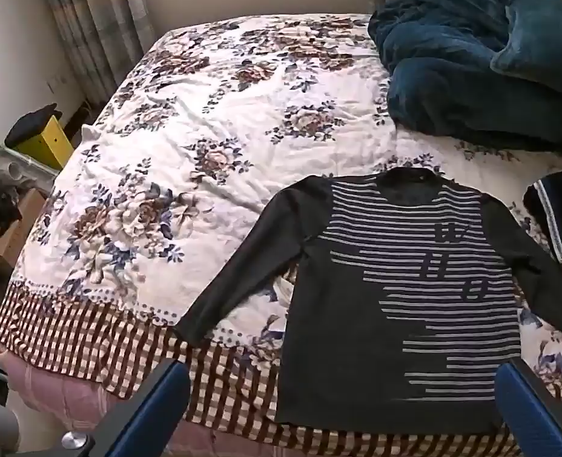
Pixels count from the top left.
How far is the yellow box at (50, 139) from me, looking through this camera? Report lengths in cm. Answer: roughly 147.8 centimetres
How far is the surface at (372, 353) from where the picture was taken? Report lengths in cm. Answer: roughly 60.2 centimetres
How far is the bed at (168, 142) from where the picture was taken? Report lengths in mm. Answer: roughly 1044 millimetres
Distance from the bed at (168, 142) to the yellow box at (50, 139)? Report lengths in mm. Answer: roughly 903 millimetres
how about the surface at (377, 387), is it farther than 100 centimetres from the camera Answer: no
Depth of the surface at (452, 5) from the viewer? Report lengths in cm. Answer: roughly 88.2 centimetres
